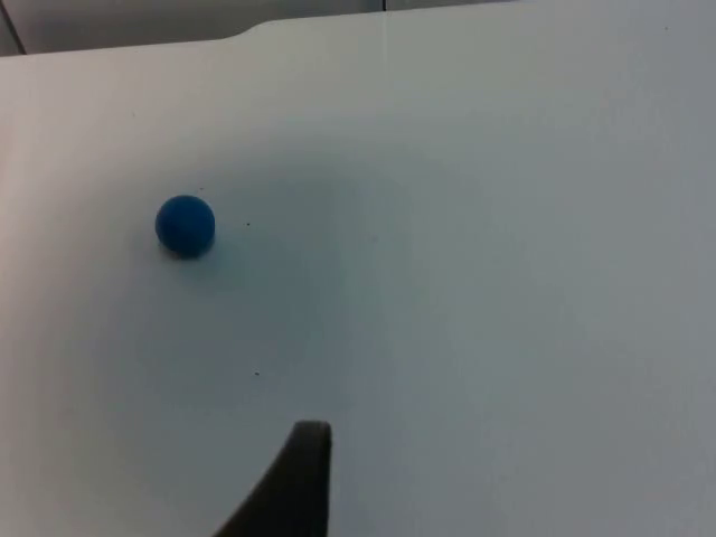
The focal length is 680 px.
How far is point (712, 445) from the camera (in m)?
0.404
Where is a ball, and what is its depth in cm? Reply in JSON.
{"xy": [185, 224], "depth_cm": 48.5}
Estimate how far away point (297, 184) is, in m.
0.563
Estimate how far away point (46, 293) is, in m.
0.496
